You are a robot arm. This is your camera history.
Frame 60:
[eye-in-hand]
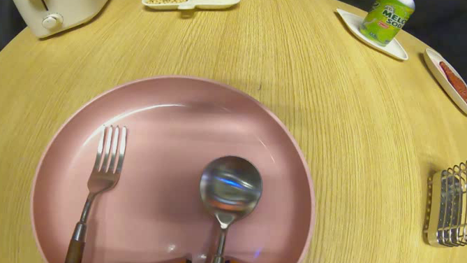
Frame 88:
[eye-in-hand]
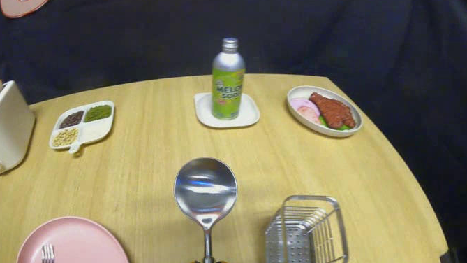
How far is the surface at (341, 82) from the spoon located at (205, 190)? The Euclidean distance from the surface at (341, 82) to the spoon located at (205, 190) measures 864 mm.
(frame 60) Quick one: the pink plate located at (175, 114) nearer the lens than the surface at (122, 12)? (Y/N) Y
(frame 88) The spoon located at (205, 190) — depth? The range from the camera to the spoon located at (205, 190) is 151 mm.
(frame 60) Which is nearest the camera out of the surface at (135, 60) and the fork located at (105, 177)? The surface at (135, 60) and the fork located at (105, 177) differ in depth, and the closer of them is the fork located at (105, 177).
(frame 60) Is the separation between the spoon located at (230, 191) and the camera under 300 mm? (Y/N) Y
